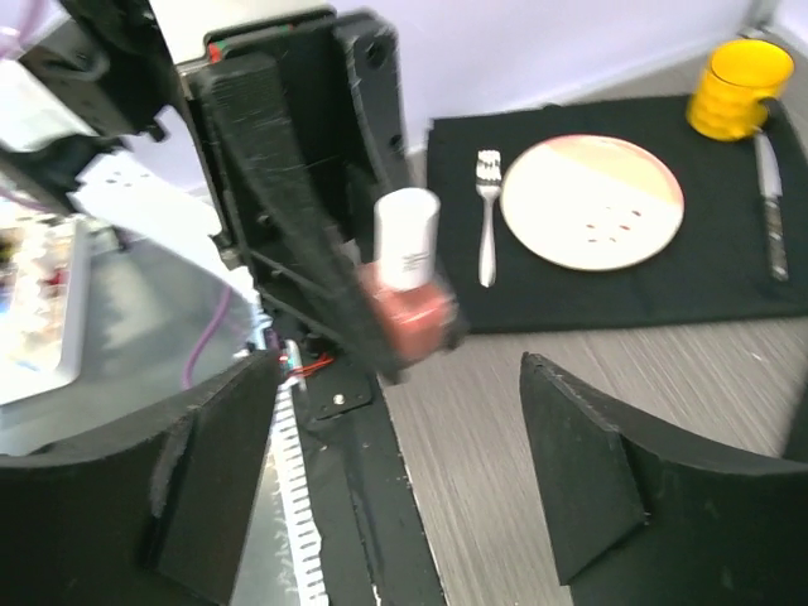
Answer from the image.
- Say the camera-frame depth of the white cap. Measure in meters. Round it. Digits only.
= 0.15
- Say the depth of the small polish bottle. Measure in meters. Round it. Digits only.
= 0.17
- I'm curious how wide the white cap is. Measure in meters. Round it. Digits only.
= 0.02
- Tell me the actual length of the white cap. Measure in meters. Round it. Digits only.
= 0.03
